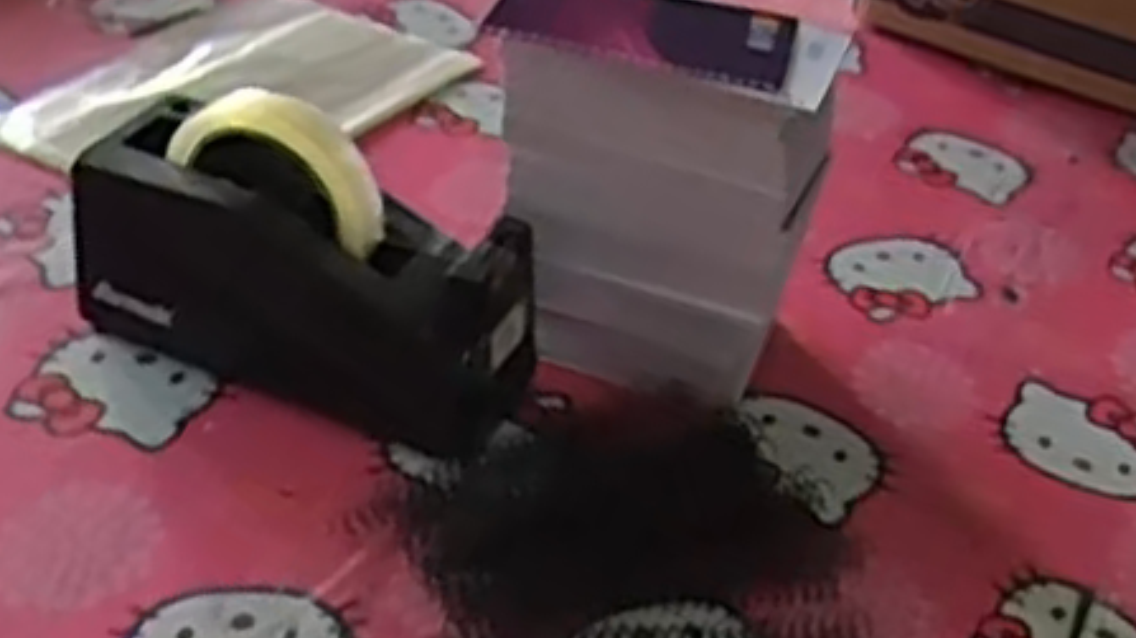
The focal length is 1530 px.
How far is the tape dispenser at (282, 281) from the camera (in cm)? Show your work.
Endpoints: (70, 192), (536, 362)
Real size: about 22.2 cm
Apparent size = sqrt((536 - 70)^2 + (362 - 192)^2) = 496 px
Distance from the camera = focal length * real size / apparent size = 1530 * 22.2 / 496 = 68.5 cm
